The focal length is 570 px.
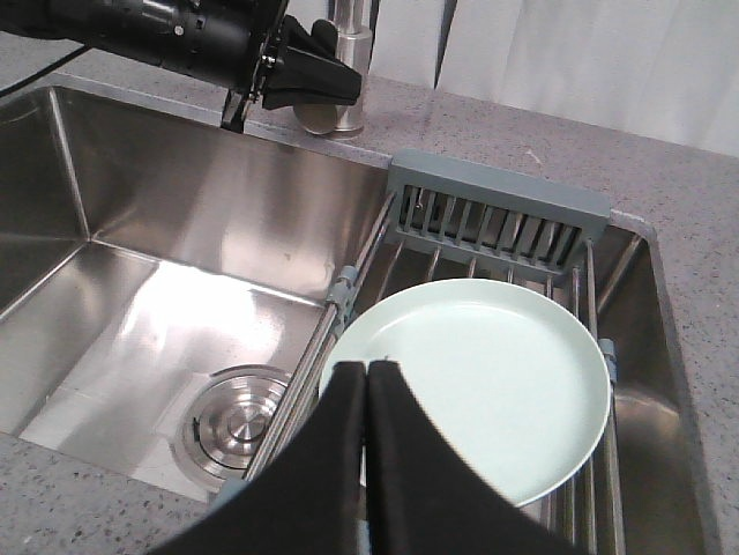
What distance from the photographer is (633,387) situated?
0.407 meters

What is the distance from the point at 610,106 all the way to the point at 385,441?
0.606m

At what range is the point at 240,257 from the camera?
64.1cm

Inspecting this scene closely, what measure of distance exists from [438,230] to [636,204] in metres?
0.173

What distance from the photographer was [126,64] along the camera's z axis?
0.614 metres

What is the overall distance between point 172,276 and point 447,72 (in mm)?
386

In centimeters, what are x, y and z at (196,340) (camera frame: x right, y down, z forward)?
(-18.1, 8.1, 60.2)

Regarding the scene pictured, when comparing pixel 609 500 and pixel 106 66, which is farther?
pixel 106 66

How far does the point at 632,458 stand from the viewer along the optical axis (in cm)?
36.8

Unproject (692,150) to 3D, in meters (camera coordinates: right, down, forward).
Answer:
(0.332, -0.116, 0.595)

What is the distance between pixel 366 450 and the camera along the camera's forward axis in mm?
97

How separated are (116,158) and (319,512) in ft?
2.008

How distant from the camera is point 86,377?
1.814ft

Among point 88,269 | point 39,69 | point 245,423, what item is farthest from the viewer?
point 88,269

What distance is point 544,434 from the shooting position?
34.7 centimetres

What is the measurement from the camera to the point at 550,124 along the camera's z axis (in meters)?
0.607

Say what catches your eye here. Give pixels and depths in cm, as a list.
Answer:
- plate (495, 383): 38.4 cm

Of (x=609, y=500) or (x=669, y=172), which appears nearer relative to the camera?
(x=609, y=500)
